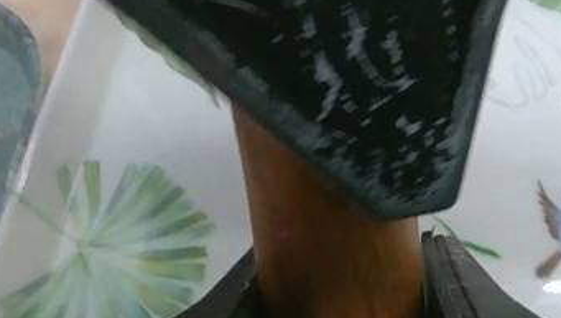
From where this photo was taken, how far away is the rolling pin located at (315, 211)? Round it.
Approximately 10 cm.
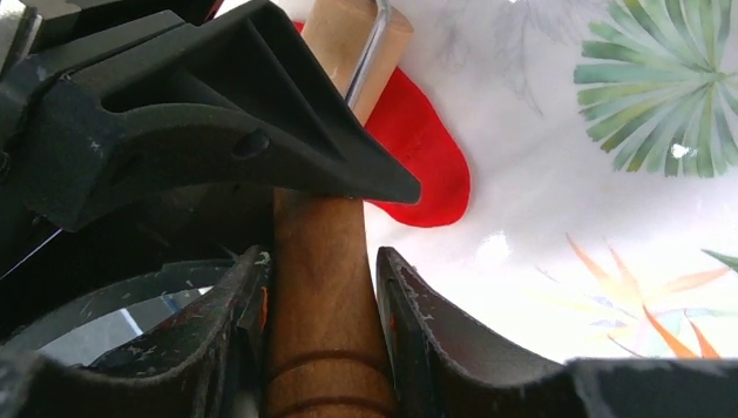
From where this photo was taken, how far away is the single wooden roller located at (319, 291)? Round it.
Approximately 12 cm.
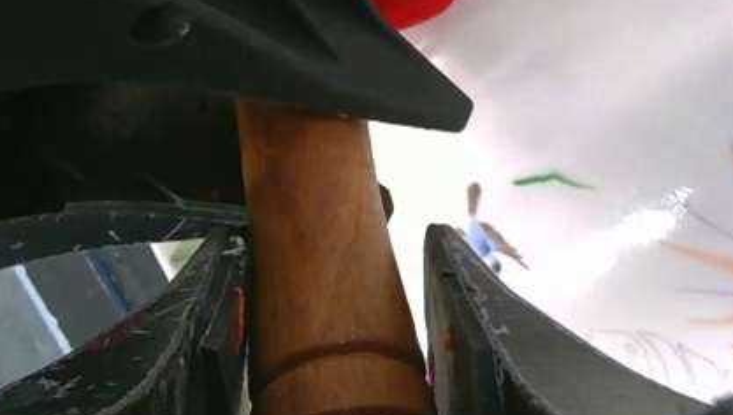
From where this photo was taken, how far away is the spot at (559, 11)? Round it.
Approximately 21 cm.
